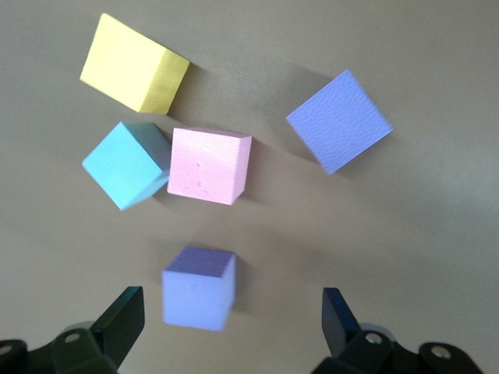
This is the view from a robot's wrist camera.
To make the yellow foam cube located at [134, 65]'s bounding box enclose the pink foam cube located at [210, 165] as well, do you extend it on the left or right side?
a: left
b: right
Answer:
b
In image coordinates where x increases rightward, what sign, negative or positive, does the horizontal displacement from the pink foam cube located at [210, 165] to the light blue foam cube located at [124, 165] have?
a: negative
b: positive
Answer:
a
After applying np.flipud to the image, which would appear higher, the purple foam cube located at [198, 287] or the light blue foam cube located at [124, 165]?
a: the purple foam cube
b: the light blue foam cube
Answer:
a
